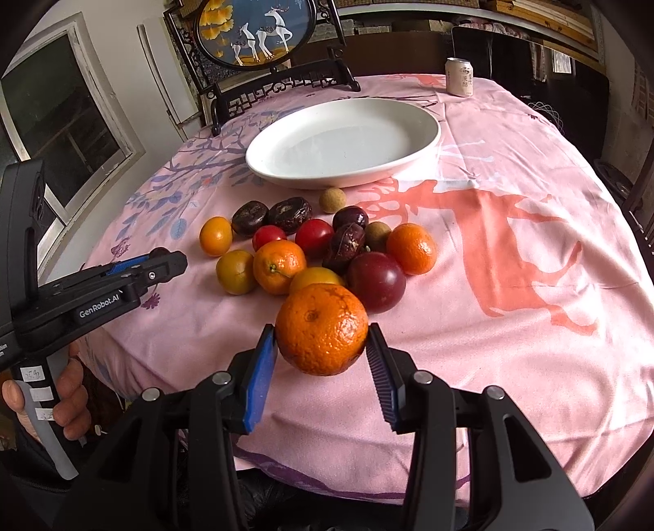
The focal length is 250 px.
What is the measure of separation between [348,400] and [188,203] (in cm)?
33.9

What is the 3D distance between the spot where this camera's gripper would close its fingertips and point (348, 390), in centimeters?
3.7

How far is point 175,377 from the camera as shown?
5.78 inches

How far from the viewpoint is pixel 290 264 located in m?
0.174

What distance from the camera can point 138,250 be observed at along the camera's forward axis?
0.294m

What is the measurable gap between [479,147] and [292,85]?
520mm

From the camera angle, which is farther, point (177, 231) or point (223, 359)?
point (177, 231)

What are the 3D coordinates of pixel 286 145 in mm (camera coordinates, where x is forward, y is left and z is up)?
(344, 56, 182)

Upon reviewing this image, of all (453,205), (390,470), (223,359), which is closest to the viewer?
(390,470)

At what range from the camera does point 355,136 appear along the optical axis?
320 millimetres

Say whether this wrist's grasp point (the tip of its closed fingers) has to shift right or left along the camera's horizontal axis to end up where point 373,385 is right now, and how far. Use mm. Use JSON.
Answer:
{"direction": "right", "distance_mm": 27}

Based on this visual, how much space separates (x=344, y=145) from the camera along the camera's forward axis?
0.310 m

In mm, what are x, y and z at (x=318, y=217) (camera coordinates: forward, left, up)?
(240, 5, 48)

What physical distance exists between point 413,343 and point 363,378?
0.123 feet

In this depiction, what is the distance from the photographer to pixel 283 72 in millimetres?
503

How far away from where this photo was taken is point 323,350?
0.327ft

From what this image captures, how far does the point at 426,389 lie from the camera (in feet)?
0.222

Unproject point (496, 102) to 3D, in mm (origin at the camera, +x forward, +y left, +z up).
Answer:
(352, -368, 349)

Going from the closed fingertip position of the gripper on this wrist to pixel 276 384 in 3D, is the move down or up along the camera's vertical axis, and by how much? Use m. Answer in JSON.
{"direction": "down", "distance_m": 0.037}

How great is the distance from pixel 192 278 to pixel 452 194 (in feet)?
0.895

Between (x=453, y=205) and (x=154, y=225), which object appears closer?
(x=453, y=205)

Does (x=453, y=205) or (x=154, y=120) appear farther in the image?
(x=154, y=120)

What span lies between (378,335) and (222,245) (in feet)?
0.588

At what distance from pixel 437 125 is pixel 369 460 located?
1.102ft

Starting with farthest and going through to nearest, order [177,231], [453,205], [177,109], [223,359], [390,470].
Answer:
[177,109] → [177,231] → [453,205] → [223,359] → [390,470]

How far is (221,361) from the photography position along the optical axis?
6.31 inches

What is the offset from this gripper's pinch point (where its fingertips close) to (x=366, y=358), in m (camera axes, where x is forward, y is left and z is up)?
(0.012, -0.024, -0.018)
